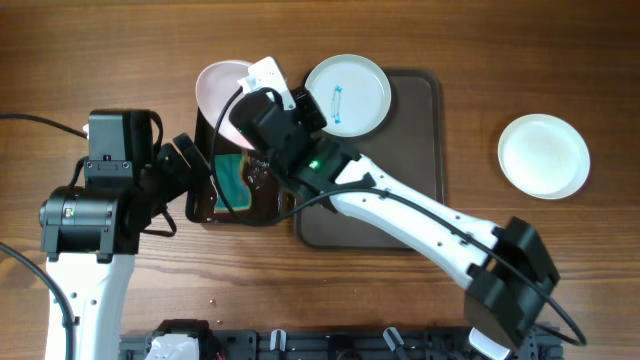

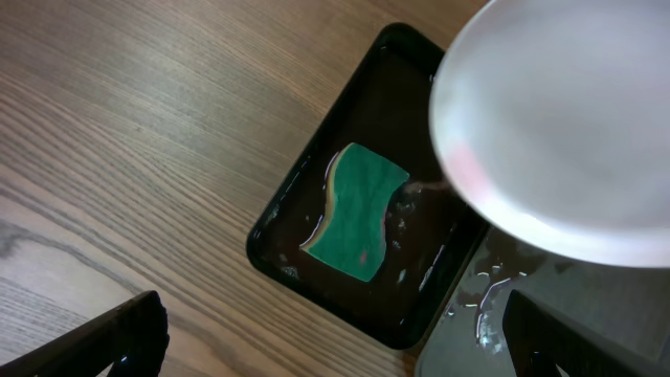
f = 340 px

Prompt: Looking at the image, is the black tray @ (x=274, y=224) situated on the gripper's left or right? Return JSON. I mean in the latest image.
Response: {"result": "left"}

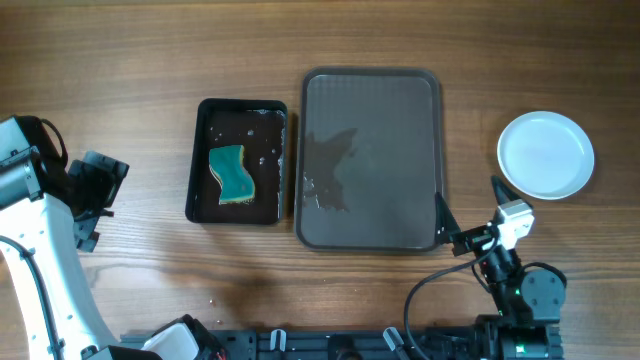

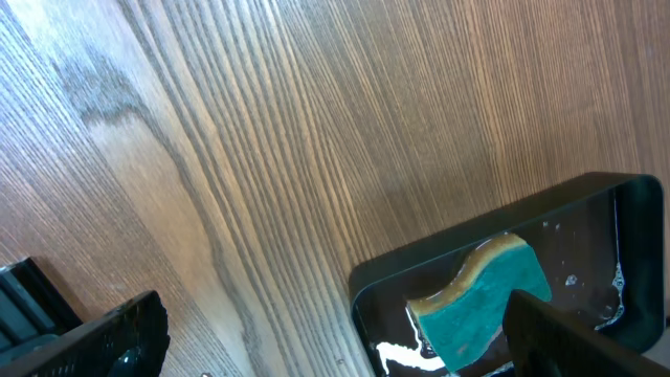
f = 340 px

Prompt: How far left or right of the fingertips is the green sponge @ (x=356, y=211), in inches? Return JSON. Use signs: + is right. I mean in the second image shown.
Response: {"right_in": 0.8}

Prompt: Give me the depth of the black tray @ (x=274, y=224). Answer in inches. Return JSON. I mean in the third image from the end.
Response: {"result_in": 13.0}

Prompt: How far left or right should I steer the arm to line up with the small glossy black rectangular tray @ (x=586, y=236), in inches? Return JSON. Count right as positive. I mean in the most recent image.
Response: {"right_in": 9.3}

